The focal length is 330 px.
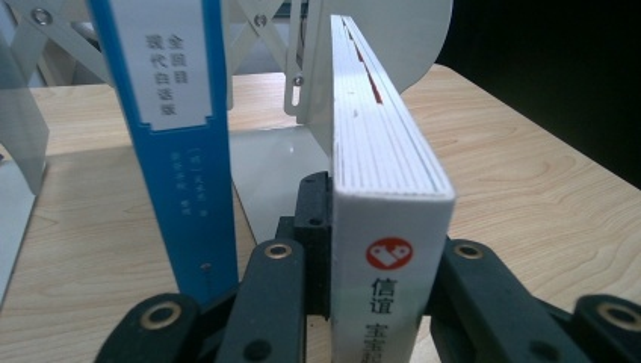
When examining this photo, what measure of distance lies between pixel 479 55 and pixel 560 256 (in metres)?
1.294

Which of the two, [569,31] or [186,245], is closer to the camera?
[186,245]

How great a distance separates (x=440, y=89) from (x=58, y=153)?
41.8cm

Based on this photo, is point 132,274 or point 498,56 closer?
point 132,274

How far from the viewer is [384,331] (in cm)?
7.2

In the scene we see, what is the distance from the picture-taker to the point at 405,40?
0.180 meters

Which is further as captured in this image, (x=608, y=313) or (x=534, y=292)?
(x=534, y=292)

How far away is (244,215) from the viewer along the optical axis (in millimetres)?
232

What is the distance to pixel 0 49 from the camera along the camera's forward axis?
0.624ft

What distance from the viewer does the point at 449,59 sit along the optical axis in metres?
1.403

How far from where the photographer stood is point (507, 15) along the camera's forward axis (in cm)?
116.8

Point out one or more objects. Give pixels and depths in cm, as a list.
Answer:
- white book (386, 188): 5.4 cm

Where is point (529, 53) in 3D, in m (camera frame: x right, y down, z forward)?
(0.708, -0.434, 1.105)

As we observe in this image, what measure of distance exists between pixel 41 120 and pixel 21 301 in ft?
0.422

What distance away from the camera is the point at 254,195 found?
24.4 cm

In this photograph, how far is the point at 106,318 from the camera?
168 millimetres

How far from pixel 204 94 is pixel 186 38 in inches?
0.63

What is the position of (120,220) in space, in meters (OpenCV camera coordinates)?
(-0.132, 0.025, 0.214)
